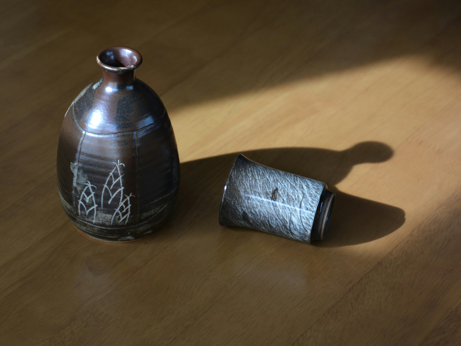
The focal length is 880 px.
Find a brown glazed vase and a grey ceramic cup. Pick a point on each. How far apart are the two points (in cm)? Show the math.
Brown glazed vase: pixel (118, 154), depth ≈ 57.6 cm
Grey ceramic cup: pixel (276, 202), depth ≈ 61.6 cm
Offset in the image plane ≈ 11.3 cm
Depth offset = 61.6 − 57.6 = 4.0 cm
Straight-line distance = √(offset in the image plane² + depth offset²) = √(11.3² + 4.0²) = 12.0 cm
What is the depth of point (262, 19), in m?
0.882
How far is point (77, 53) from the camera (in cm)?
81.0
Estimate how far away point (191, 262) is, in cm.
62.3
